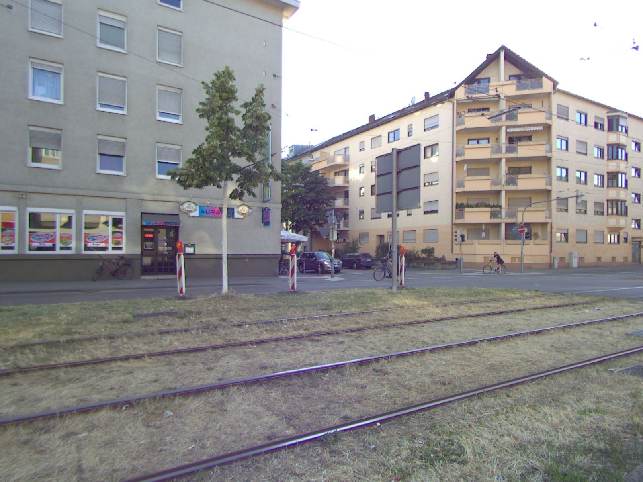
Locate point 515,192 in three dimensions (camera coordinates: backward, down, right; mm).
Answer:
(-37228, -4310, 17989)

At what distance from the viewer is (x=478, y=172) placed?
35.8m

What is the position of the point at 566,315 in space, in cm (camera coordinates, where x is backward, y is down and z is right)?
(-848, 152, 518)

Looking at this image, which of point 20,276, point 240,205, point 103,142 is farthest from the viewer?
point 240,205

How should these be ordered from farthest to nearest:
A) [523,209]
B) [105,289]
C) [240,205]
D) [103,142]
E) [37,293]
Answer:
[523,209], [240,205], [103,142], [105,289], [37,293]

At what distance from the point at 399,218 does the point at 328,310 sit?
120 ft

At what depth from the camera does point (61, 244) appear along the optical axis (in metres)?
16.9

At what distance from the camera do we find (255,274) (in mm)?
21479

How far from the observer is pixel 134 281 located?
1618 centimetres

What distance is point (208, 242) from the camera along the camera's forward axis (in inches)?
794

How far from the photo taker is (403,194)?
12.0 metres

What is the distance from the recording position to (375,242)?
42744 mm

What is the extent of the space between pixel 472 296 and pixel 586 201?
36704mm

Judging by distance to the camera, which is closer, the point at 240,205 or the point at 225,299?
the point at 225,299

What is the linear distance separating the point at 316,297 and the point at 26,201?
13683 mm

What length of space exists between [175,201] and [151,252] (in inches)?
103

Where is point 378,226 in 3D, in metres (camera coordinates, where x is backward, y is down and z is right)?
(-46.90, -1.63, 6.71)

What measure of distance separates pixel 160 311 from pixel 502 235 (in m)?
35.8

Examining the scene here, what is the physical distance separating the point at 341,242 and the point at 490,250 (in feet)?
55.0

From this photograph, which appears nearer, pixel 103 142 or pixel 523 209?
pixel 103 142

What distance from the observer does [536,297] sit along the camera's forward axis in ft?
37.6

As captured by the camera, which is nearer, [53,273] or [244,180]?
[244,180]

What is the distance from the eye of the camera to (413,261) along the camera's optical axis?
37206mm
